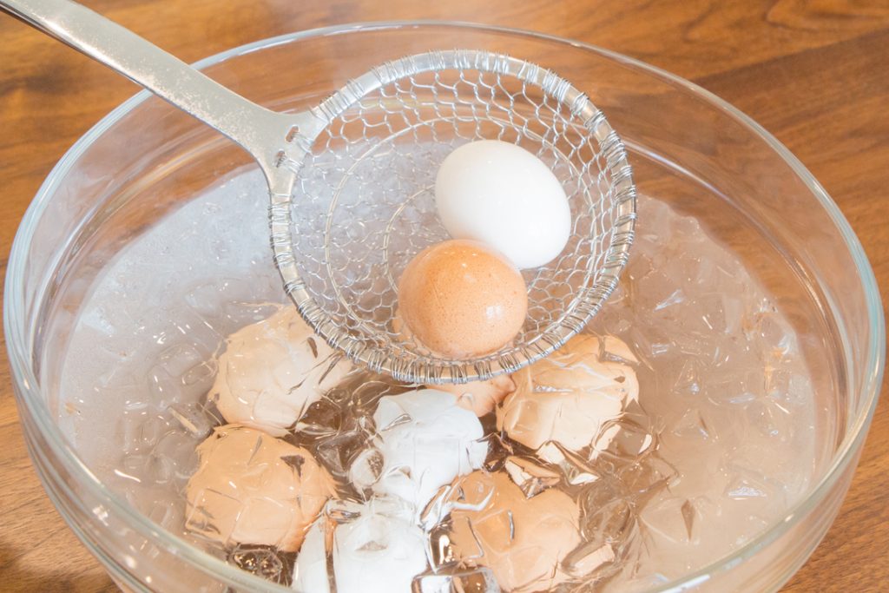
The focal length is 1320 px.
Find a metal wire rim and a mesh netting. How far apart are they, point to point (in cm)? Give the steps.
Metal wire rim: pixel (579, 300), depth ≈ 47.6 cm
Mesh netting: pixel (400, 214), depth ≈ 51.4 cm
Gap in the image plane ≈ 7.4 cm
Depth gap = 51.4 − 47.6 = 3.8 cm
Distance = √(gap in the image plane² + depth gap²) = √(7.4² + 3.8²) = 8.3 cm
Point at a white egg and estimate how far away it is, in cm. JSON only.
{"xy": [503, 201], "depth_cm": 47.1}
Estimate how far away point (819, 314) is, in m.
0.48
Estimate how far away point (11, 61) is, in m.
0.57
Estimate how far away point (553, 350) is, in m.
0.45
